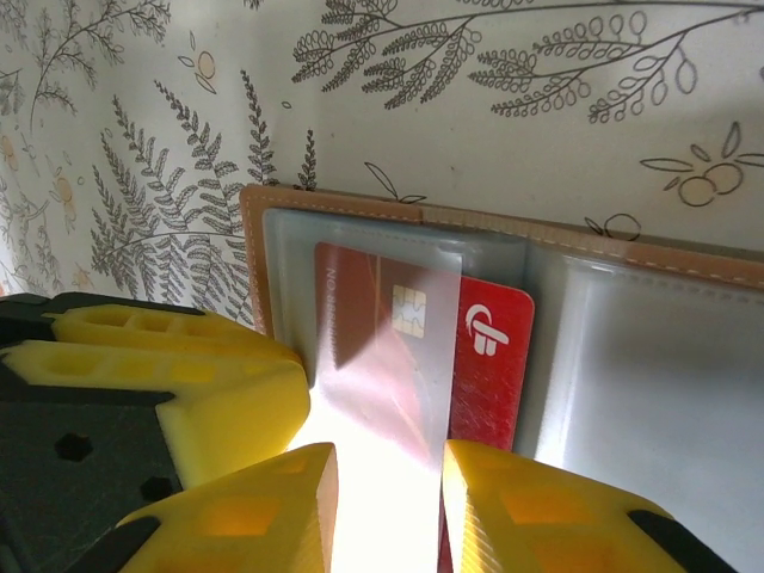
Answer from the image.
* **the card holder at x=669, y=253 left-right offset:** Right 47 millimeters
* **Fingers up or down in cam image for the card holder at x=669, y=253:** Up
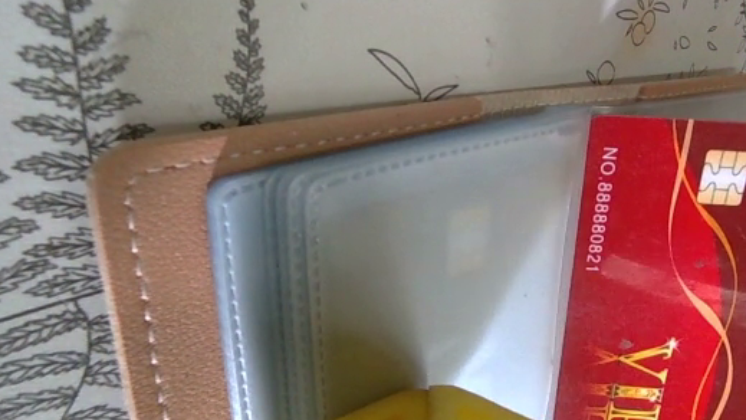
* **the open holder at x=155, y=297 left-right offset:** Left 33 millimeters
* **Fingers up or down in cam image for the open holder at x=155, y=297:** Up
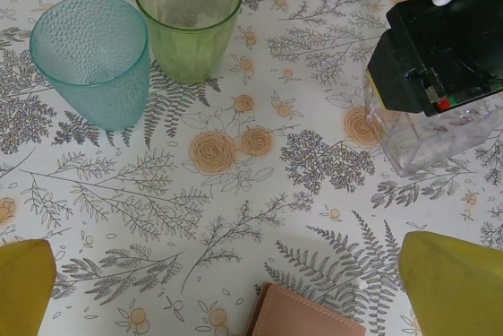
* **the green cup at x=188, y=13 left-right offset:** Left 32 millimeters
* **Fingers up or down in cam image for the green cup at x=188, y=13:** Up
